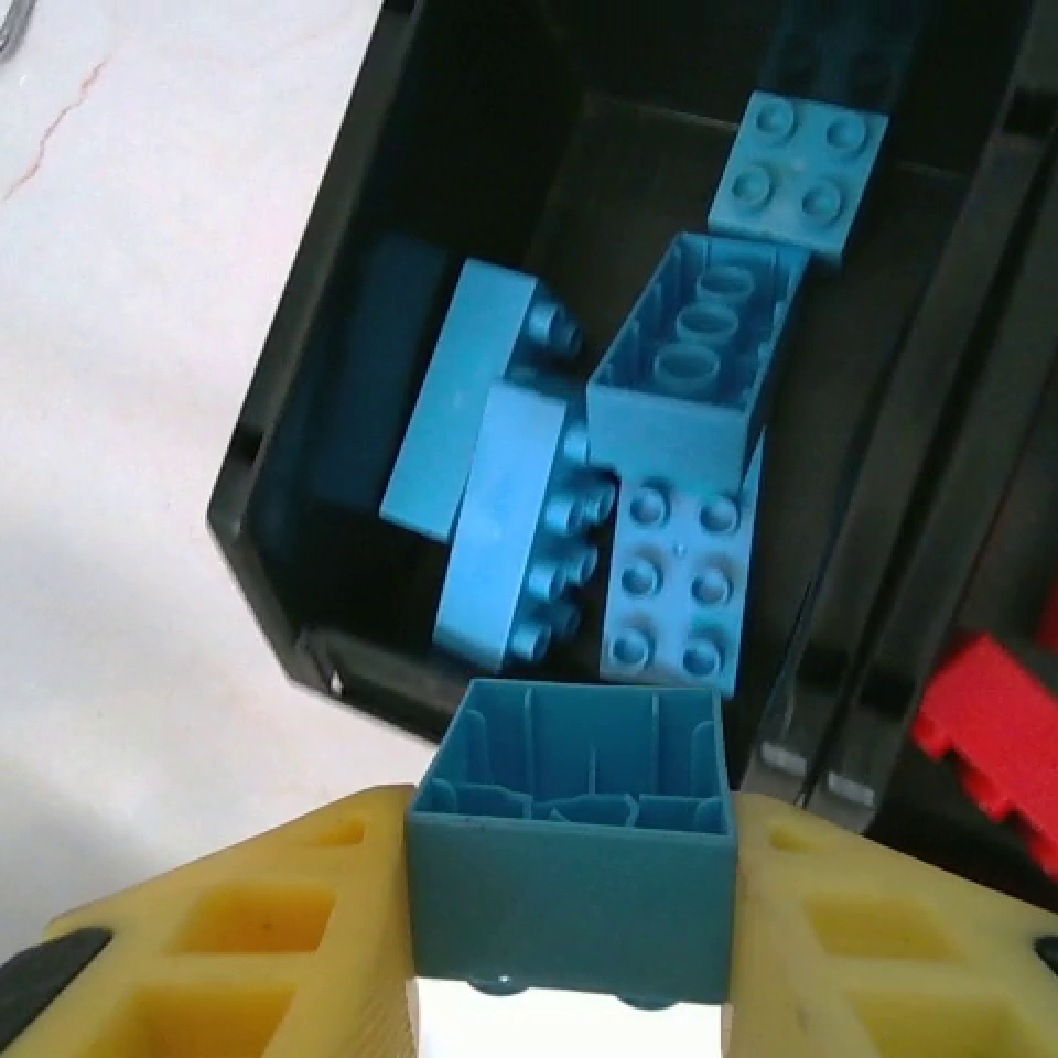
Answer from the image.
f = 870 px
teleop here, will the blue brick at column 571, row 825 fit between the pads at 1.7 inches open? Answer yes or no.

Yes.

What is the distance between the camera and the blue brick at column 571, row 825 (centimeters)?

7.9

